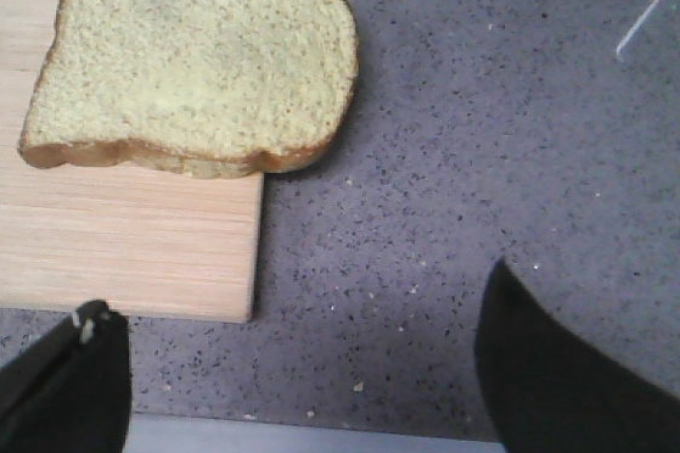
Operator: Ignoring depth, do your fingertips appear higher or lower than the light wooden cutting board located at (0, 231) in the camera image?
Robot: Lower
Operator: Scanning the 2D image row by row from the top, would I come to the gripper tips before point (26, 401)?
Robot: Yes
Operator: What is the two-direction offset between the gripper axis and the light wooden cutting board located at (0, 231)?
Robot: 0.126 metres to the left and 0.042 metres down
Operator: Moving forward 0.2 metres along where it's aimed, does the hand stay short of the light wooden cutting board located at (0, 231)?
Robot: No
